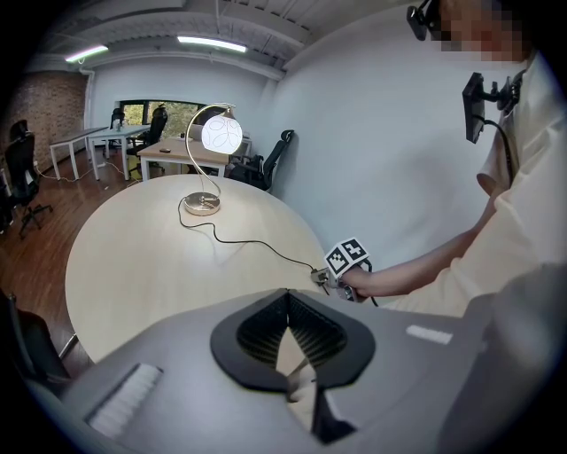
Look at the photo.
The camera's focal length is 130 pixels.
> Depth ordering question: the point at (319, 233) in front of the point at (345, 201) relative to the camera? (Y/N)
N
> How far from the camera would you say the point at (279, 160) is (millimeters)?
1772 millimetres
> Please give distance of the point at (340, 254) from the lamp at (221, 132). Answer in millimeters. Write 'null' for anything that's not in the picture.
465 millimetres
